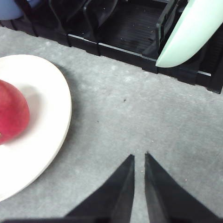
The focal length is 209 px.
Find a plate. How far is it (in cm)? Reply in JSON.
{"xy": [51, 115], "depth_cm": 27.6}
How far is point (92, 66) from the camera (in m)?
0.302
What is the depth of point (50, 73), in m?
0.288
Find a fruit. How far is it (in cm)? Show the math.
Location: (3, 112)
Opposite edges: (8, 82), (8, 142)
Apparent span = 142 − 82 = 60 px
True span ≈ 6.8 cm
Depth = focal length × true span ÷ apparent span = 209 × 6.8 ÷ 60 = 23.7 cm
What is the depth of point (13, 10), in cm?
30.7
